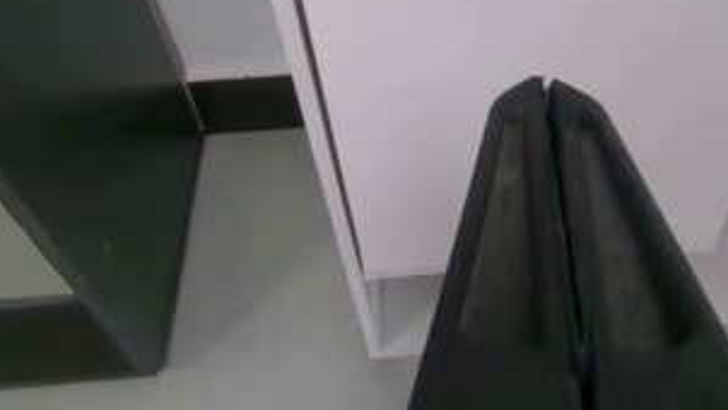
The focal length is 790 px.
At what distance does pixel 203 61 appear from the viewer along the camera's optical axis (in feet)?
2.368

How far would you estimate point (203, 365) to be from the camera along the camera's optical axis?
65.3 cm

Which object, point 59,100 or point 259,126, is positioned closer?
point 59,100

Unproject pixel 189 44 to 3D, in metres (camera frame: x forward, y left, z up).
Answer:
(0.707, 0.149, 0.141)

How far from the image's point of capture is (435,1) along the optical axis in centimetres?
34.1

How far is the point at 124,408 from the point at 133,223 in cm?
14.3

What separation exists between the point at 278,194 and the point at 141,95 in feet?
0.501

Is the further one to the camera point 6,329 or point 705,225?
point 6,329

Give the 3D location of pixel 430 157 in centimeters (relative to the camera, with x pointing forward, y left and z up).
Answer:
(42.9, -3.7, 2.6)

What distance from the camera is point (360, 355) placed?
2.107ft

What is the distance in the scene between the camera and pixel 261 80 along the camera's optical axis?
0.736m

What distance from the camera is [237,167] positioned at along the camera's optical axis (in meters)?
0.752

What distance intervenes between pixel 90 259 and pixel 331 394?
20.5 centimetres

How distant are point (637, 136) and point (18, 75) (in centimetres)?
34.5

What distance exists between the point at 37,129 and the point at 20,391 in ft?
0.865

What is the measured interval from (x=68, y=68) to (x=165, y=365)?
25.2 centimetres

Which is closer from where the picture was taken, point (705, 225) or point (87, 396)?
point (705, 225)

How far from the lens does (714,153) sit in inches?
16.56

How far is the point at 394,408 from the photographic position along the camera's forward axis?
62.0cm

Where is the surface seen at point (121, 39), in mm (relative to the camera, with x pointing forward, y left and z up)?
(604, 176, 123)

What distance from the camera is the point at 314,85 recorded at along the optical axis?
388 mm
